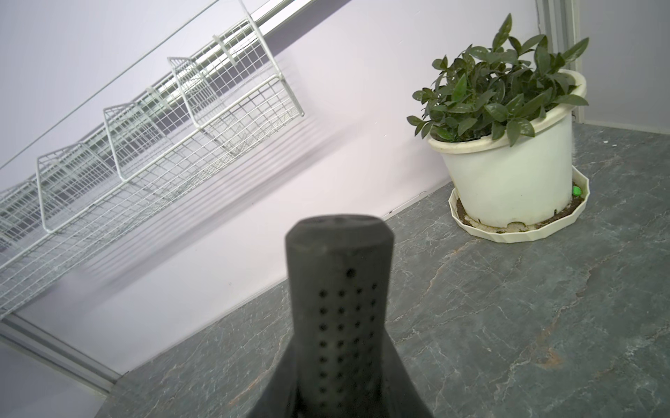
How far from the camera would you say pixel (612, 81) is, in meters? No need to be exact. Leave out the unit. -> 0.38
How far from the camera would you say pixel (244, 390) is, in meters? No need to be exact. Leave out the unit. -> 0.36
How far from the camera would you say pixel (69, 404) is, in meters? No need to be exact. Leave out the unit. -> 0.52
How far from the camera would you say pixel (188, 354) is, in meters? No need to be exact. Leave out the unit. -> 0.50
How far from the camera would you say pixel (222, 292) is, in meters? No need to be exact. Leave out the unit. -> 0.56
